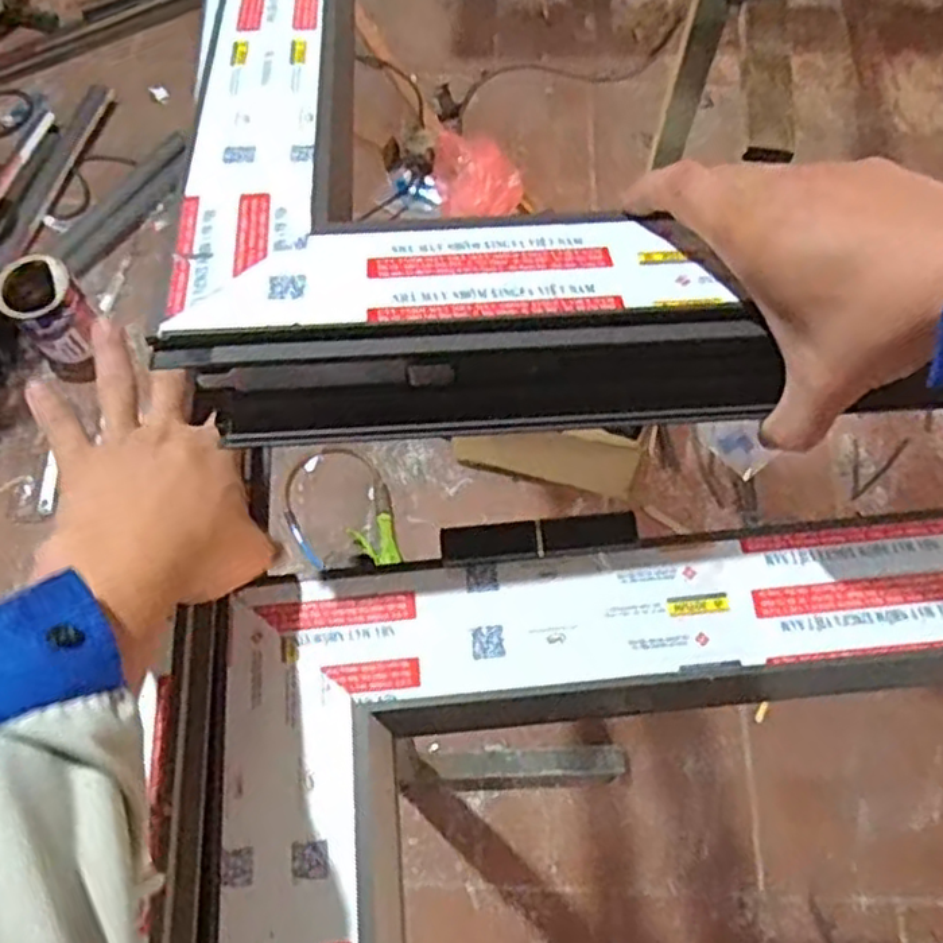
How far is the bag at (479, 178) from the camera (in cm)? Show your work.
Edges: (434, 174), (520, 174)
Actual span ≈ 17.4 cm
Span in the image = 520 − 434 = 86 px
Focal length ≈ 870 px
Depth = focal length × actual span ÷ span in the image = 870 × 17.4 ÷ 86 = 176.0 cm
